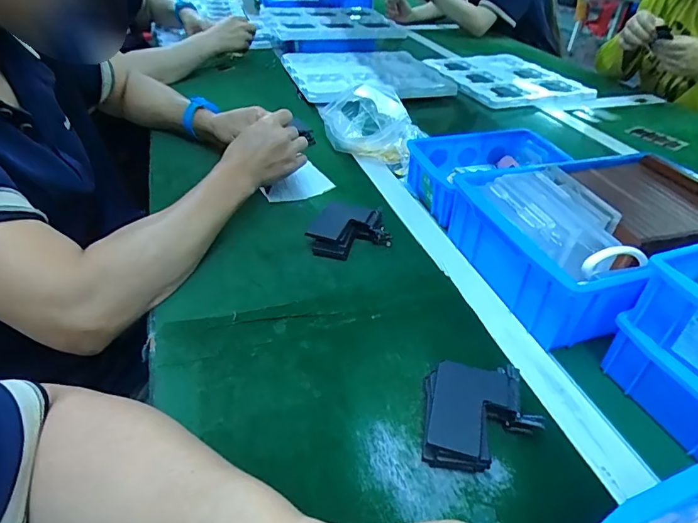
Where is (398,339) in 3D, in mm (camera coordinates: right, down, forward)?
(45, 72, 410)

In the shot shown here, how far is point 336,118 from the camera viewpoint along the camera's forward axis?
2.397 ft

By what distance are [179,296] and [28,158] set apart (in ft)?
0.765

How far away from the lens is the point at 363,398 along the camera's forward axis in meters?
0.360

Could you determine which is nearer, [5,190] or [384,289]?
[5,190]

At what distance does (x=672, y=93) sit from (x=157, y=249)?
1304mm

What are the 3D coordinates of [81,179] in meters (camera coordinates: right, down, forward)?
(-0.335, -0.103, 0.562)

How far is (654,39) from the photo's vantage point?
3.354 feet

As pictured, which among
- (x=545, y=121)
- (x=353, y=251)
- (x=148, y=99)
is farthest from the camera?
(x=545, y=121)

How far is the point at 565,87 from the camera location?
41.58 inches

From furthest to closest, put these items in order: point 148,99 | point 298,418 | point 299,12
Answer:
1. point 299,12
2. point 148,99
3. point 298,418

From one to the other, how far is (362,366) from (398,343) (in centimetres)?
4.3

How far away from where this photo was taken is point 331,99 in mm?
882

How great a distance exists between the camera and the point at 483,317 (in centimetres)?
44.6

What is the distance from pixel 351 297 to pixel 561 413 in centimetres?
20.9

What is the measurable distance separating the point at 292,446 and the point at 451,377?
0.130 meters

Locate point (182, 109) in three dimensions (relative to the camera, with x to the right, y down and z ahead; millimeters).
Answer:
(-266, -243, 714)

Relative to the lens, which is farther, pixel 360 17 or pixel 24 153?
pixel 360 17

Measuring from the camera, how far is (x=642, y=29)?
102.2cm

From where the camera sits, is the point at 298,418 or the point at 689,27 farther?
the point at 689,27

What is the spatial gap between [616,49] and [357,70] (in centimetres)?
68.7

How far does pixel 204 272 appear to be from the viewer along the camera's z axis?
1.521 ft

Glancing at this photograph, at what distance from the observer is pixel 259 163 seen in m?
0.532
